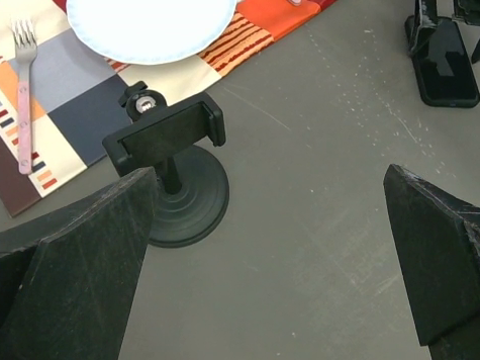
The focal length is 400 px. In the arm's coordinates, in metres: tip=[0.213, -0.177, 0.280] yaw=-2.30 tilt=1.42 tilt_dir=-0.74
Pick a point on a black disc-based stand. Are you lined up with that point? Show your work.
Black disc-based stand: pixel (159, 140)
Spot straight below the gripper: (249, 292)
Error right in the picture ≈ -0.063 m
Error up in the picture ≈ 0.060 m
Picture right, in the arm's axes = (cos(yaw), sin(yaw)) = (cos(-2.30), sin(-2.30)) = (-0.666, -0.746)
Picture up, in the arm's axes = (-sin(yaw), cos(yaw)) = (0.746, -0.666)
Move = error right × picture right + error up × picture up = -0.063 × (-0.666, -0.746) + 0.060 × (0.746, -0.666) = (0.087, 0.007) m
Goal = tip + move = (0.213, -0.177) + (0.087, 0.007) = (0.300, -0.170) m
Length of the move = √(0.087² + 0.007²) = 0.087 m
Lined up (within 0.02 m)? 0.087 ≥ 0.02, so no
